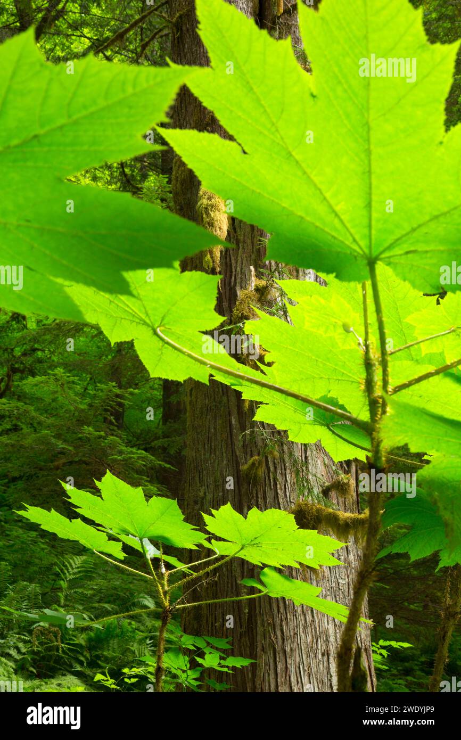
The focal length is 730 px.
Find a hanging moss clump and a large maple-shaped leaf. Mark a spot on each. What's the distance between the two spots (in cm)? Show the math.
Hanging moss clump: at (212, 224), depth ≈ 284.6 cm
Large maple-shaped leaf: at (157, 312), depth ≈ 117.5 cm
Difference in the image plane ≈ 47.7 cm
Depth difference = 284.6 − 117.5 = 167.1 cm
Straight-line distance = √(difference in the image plane² + depth difference²) = √(47.7² + 167.1²) = 173.8 cm
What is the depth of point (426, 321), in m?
1.236
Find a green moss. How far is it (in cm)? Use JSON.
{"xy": [331, 520], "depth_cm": 244.6}
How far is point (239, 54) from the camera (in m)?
1.024
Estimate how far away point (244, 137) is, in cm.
104.3
